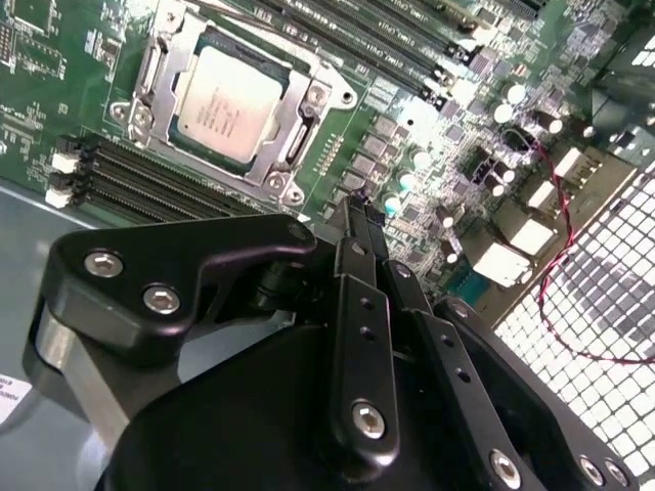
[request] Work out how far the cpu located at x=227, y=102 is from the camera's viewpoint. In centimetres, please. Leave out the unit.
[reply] 18.3
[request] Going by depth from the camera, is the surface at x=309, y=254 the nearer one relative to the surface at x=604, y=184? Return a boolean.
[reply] true
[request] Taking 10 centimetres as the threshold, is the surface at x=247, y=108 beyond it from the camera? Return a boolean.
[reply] true
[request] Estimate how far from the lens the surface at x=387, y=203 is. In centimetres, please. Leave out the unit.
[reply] 20.4
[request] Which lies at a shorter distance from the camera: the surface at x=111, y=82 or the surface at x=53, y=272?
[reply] surface at x=53, y=272
